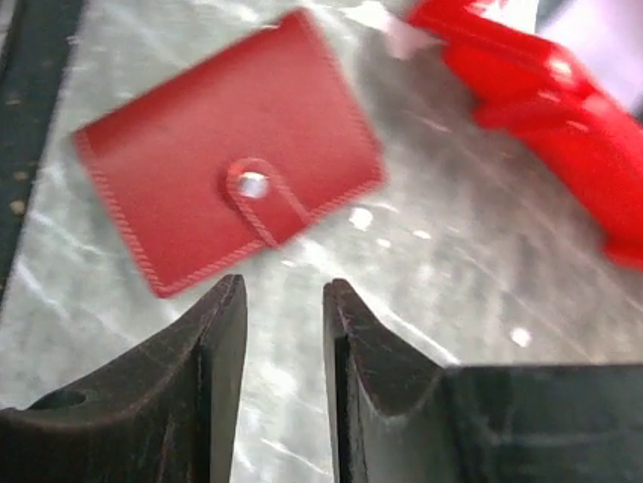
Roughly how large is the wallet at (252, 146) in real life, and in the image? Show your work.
Actual span: about 10.4 cm
Edge pixels: (115, 223), (350, 92)
Span in pixels = sqrt((350 - 115)^2 + (223 - 92)^2) = 269 px
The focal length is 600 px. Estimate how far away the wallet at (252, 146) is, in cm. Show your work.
Depth = focal length * actual span / span in pixels = 600 * 10.4 / 269 = 23.2 cm
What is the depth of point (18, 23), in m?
0.251
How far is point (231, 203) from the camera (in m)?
0.229
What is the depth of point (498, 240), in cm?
27.1
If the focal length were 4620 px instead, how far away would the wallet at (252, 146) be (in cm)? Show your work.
Depth = focal length * actual span / span in pixels = 4620 * 10.4 / 269 = 178.6 cm
